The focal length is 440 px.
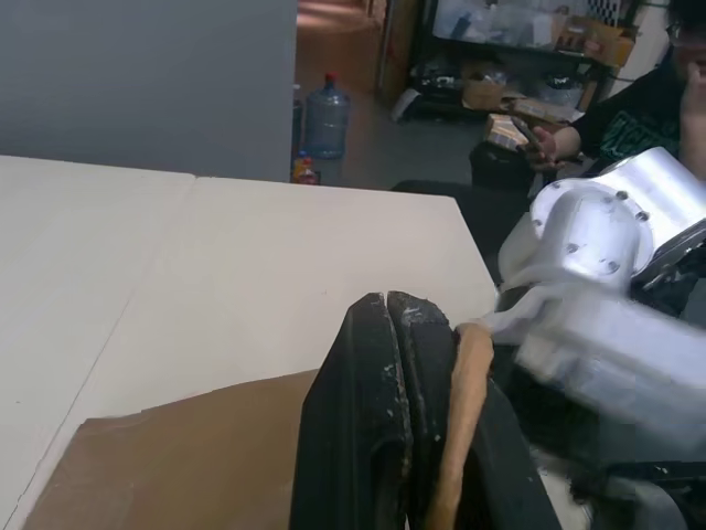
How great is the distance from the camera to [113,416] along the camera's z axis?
1.051ft

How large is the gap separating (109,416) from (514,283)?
0.986ft

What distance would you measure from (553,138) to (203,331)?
93.6 centimetres

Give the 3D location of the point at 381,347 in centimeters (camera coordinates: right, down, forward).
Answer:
(0.4, 1.2, 6.9)

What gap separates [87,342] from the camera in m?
0.371

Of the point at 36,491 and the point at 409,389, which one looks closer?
the point at 409,389

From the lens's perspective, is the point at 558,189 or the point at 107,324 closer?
the point at 558,189

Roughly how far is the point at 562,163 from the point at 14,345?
106.6cm

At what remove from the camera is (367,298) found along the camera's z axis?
8.8 centimetres

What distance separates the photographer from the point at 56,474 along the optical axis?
0.284m

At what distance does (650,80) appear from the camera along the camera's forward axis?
92.6 cm

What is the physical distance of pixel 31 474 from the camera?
0.925 ft

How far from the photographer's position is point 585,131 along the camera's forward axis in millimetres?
1021

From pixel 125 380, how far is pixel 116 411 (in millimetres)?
29

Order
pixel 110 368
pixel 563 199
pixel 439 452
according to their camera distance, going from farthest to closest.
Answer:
1. pixel 110 368
2. pixel 563 199
3. pixel 439 452

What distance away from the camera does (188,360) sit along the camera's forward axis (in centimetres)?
36.9

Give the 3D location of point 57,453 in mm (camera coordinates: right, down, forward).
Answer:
(-203, 125, 295)

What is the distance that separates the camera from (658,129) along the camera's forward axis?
2.954ft

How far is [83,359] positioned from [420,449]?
383 millimetres

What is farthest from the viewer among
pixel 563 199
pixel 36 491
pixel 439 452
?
pixel 36 491

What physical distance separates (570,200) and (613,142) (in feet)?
3.013

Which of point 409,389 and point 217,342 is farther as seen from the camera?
point 217,342

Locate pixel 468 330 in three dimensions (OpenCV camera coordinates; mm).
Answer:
(19, 11, 75)
